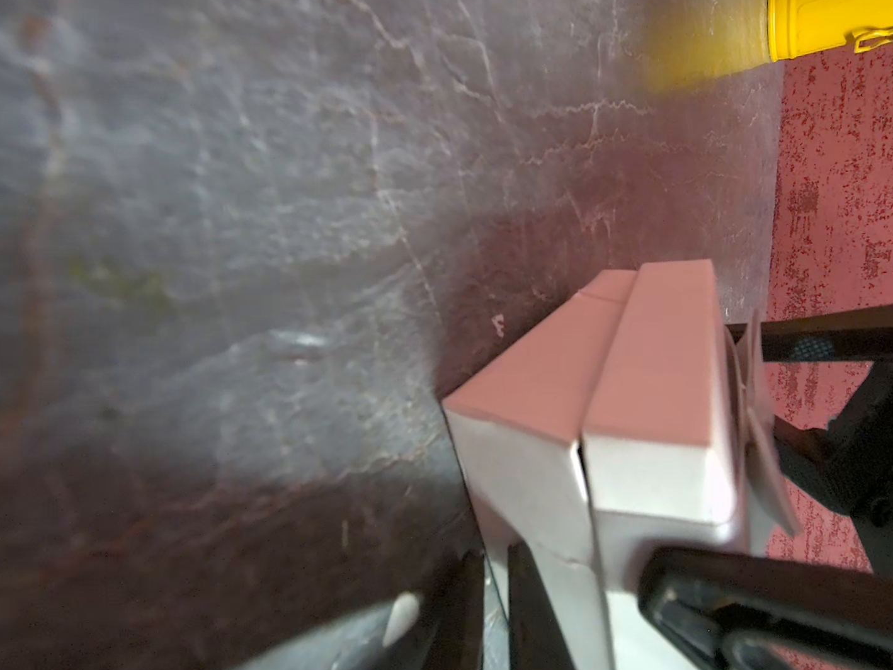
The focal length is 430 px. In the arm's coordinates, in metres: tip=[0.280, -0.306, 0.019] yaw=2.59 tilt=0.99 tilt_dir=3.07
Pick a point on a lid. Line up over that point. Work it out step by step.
Lid: at (657, 403)
Where the gripper would land: (498, 568)
Error right in the image ≈ 0.000 m
Error up in the image ≈ 0.040 m
Image right, in the arm's axes = (cos(yaw), sin(yaw)) = (cos(2.59), sin(2.59)) = (-0.852, 0.524)
Image up, in the arm's axes = (-sin(yaw), cos(yaw)) = (-0.524, -0.852)
Move = error right * image right + error up * image up = 0.000 * (-0.852, 0.524) + 0.040 * (-0.524, -0.852) = (-0.021, -0.034) m
Goal = tip + move = (0.280, -0.306) + (-0.021, -0.034) = (0.259, -0.340) m
Distance to move = sqrt((-0.021)^2 + (-0.034)^2) = 0.040 m
Lined up before the move (within 0.02 m)? 0.040 >= 0.02, so no
